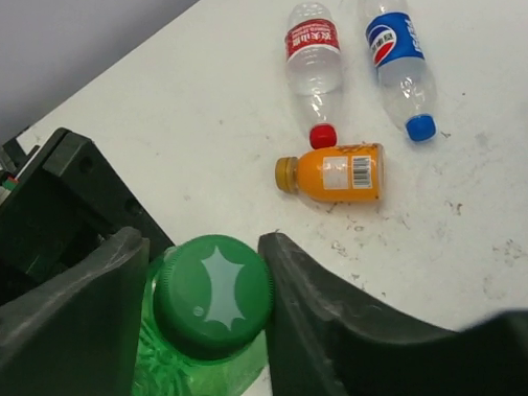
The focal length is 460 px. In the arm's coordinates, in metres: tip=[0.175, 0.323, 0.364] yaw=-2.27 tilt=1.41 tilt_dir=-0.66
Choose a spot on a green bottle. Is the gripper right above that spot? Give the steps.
Green bottle: at (206, 308)
Spot straight below the gripper: (301, 376)
Error right in the image ≈ 0.010 m (measured in the arm's xy plane; from this camera angle, the point appears left of the landing spot)
Error up in the image ≈ -0.031 m (measured in the arm's xy plane; from this camera angle, the point appears above the landing spot)
Image right, in the arm's axes = (cos(yaw), sin(yaw)) = (cos(-2.27), sin(-2.27)) = (-0.644, -0.765)
Image up, in the arm's axes = (-sin(yaw), cos(yaw)) = (0.765, -0.644)
Move = error right × image right + error up × image up = 0.010 × (-0.644, -0.765) + (-0.031) × (0.765, -0.644) = (-0.030, 0.012) m
Target = tip + move = (0.175, 0.323) + (-0.030, 0.012) = (0.145, 0.335) m
Length of the move = √((-0.030)² + 0.012²) = 0.032 m
Lined up (within 0.02 m)? 0.032 ≥ 0.02, so no
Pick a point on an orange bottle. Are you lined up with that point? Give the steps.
Orange bottle: at (336, 172)
Spot straight below the gripper: (301, 376)
Error right in the image ≈ 0.062 m
Error up in the image ≈ 0.193 m
Image right, in the arm's axes = (cos(yaw), sin(yaw)) = (cos(-2.27), sin(-2.27)) = (-0.644, -0.765)
Image up, in the arm's axes = (-sin(yaw), cos(yaw)) = (0.765, -0.644)
Move = error right × image right + error up × image up = 0.062 × (-0.644, -0.765) + 0.193 × (0.765, -0.644) = (0.108, -0.172) m
Target = tip + move = (0.175, 0.323) + (0.108, -0.172) = (0.283, 0.151) m
Length of the move = √(0.108² + (-0.172)²) = 0.203 m
Lined up (within 0.02 m)? 0.203 ≥ 0.02, so no
